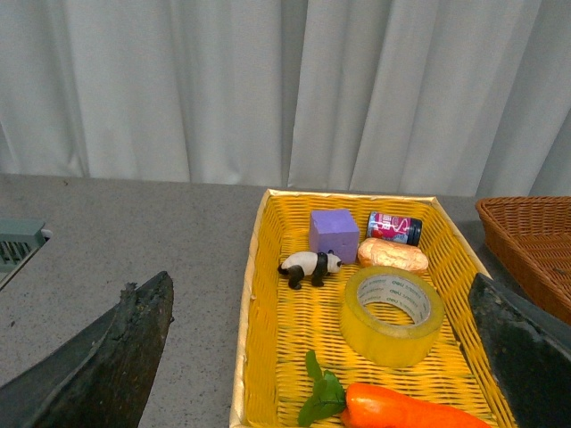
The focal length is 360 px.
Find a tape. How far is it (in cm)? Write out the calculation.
Pixel: (391, 345)
Opposite edges: (342, 309), (441, 325)
Size in the image = √((441 - 342)² + (325 - 309)²) = 100 px
True size ≈ 10.5 cm
Depth = focal length · true size / size in the image = 360 · 10.5 / 100 = 37.8 cm
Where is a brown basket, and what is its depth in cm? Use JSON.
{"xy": [528, 227], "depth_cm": 61.0}
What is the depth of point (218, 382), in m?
0.368
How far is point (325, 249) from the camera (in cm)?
49.7
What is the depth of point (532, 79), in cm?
62.9
